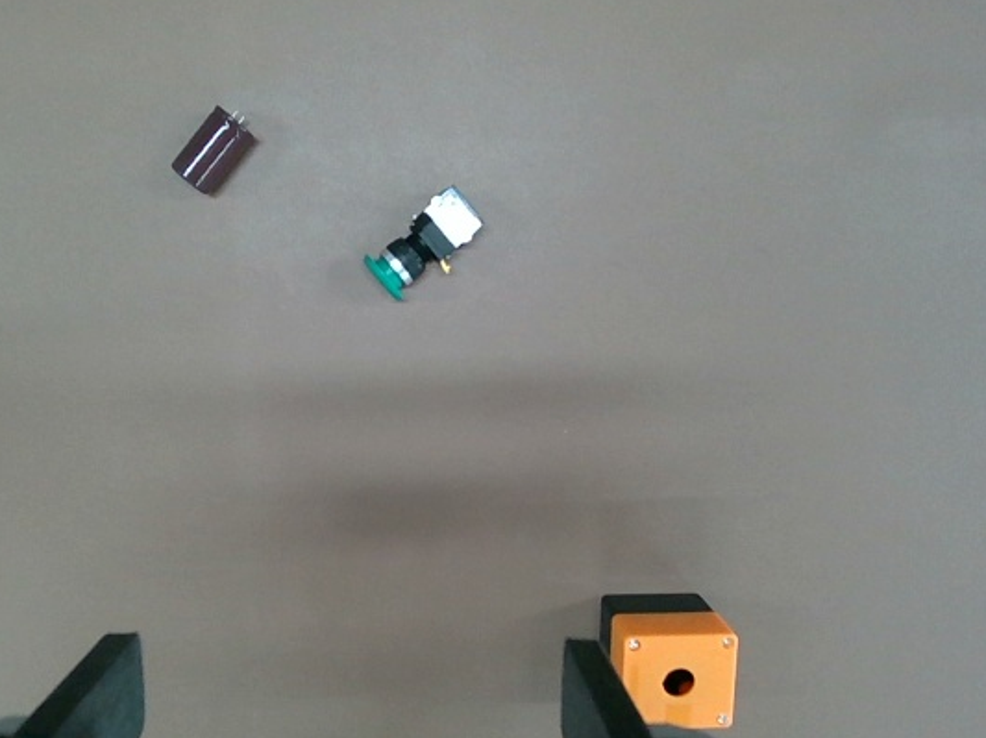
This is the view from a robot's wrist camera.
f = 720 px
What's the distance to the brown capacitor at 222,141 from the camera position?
464 millimeters
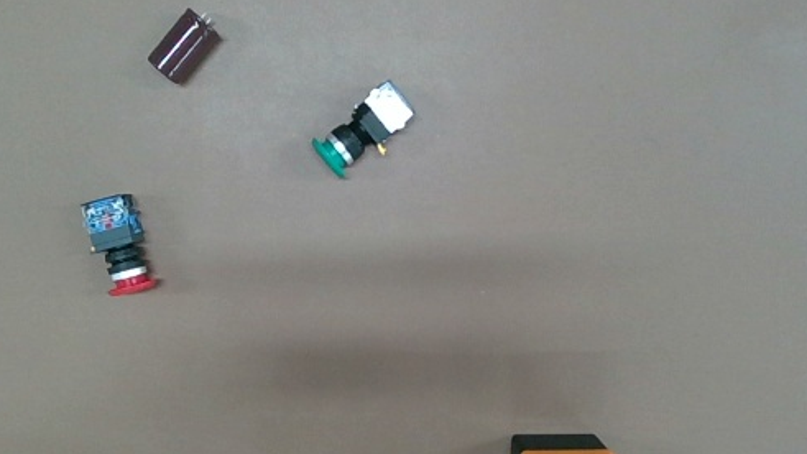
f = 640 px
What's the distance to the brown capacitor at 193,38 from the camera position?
480 millimeters
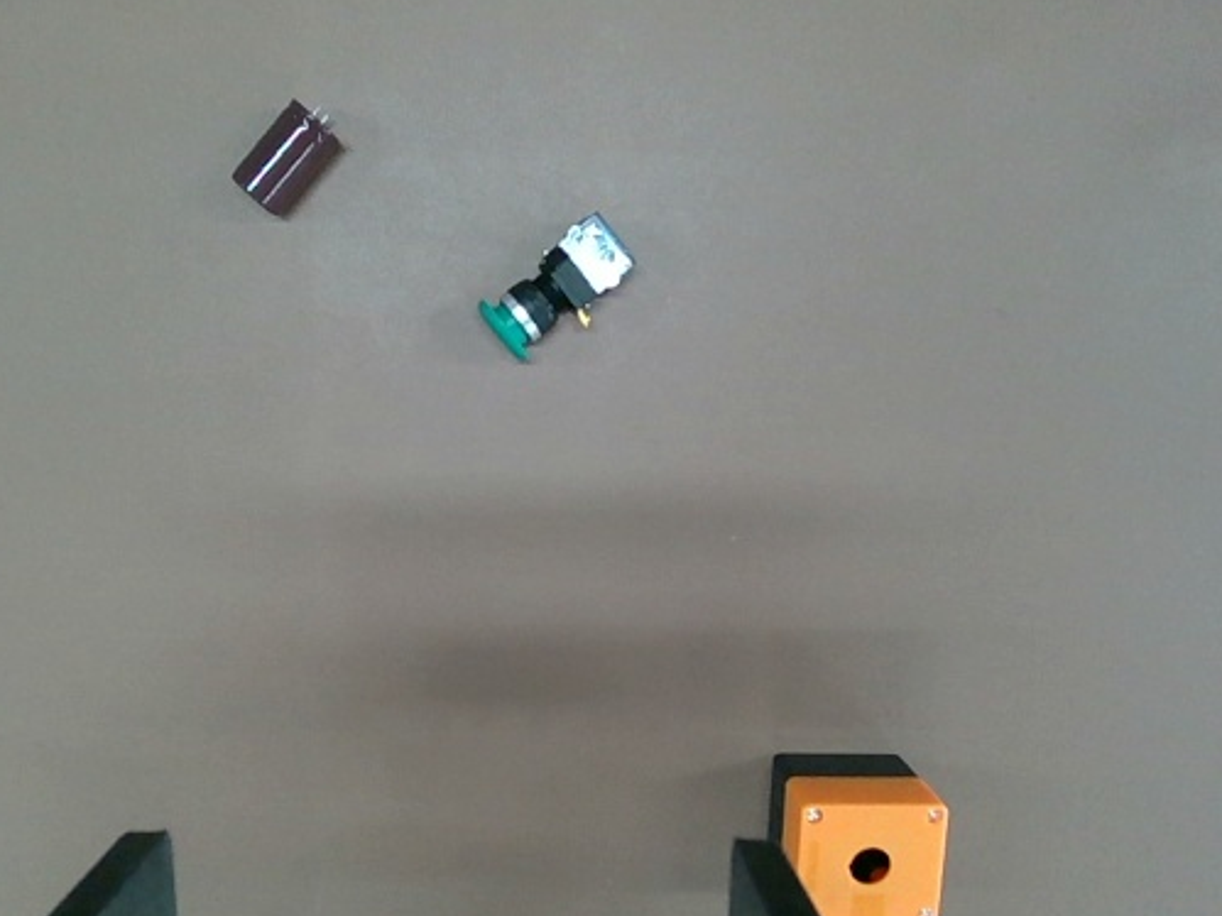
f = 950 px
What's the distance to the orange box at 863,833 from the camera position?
499 millimeters
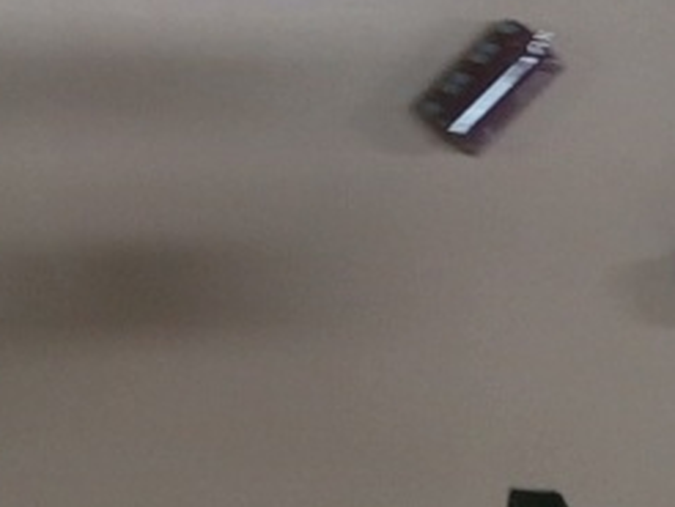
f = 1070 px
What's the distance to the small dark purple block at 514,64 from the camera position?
415 millimeters
